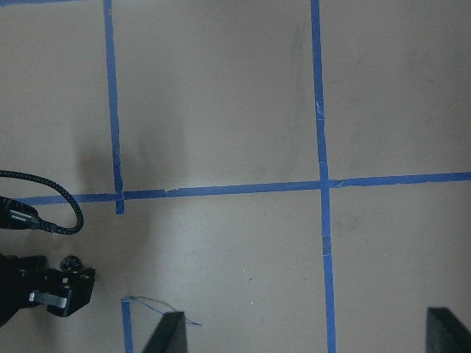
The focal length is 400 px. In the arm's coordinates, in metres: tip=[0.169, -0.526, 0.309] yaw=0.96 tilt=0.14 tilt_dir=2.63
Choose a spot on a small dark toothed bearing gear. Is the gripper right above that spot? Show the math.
Small dark toothed bearing gear: pixel (71, 264)
Where the gripper would land: (289, 230)
Gap right in the picture ≈ -0.263 m
Gap up in the picture ≈ -0.035 m
Picture right, in the arm's axes = (cos(yaw), sin(yaw)) = (cos(0.96), sin(0.96)) = (0.574, 0.819)
Picture up, in the arm's axes = (-sin(yaw), cos(yaw)) = (-0.819, 0.574)
Move = gap right * picture right + gap up * picture up = -0.263 * (0.574, 0.819) + (-0.035) * (-0.819, 0.574) = (-0.122, -0.235) m
New position = tip + move = (0.169, -0.526) + (-0.122, -0.235) = (0.047, -0.761) m
Length of the move = sqrt((-0.122)^2 + (-0.235)^2) = 0.265 m
Lined up (within 0.02 m)? 0.265 >= 0.02, so no
